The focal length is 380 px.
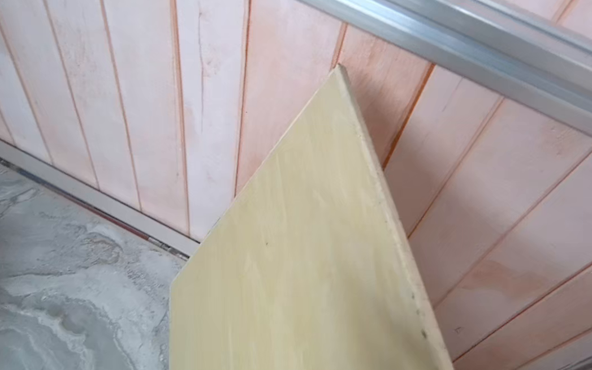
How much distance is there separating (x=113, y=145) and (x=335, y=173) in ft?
1.173

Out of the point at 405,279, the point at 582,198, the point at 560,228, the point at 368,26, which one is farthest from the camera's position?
the point at 560,228

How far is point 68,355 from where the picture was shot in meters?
0.417

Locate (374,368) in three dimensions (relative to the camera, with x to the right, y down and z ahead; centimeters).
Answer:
(3.5, 7.7, 16.3)

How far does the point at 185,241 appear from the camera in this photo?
0.528 metres

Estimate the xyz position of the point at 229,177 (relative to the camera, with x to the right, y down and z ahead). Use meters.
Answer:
(-0.071, -0.006, 0.421)

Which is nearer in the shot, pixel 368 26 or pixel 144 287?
pixel 368 26

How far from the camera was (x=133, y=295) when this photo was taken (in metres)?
0.466

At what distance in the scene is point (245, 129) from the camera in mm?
369

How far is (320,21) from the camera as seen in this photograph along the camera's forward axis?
0.890ft

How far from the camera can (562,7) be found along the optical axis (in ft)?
0.659

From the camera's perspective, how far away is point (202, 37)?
0.327 meters

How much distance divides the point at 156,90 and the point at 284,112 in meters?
0.139

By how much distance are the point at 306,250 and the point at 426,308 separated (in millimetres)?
89

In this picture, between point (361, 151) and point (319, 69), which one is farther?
point (319, 69)

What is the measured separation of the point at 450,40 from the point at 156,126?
315mm

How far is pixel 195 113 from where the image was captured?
385mm

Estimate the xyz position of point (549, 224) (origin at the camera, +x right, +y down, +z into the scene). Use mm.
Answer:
(202, 30, 283)

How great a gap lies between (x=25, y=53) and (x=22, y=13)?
0.050m

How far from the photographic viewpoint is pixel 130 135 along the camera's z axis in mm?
453

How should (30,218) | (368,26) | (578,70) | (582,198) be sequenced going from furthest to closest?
(30,218), (582,198), (368,26), (578,70)

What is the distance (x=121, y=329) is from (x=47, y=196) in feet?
0.692

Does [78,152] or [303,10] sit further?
[78,152]
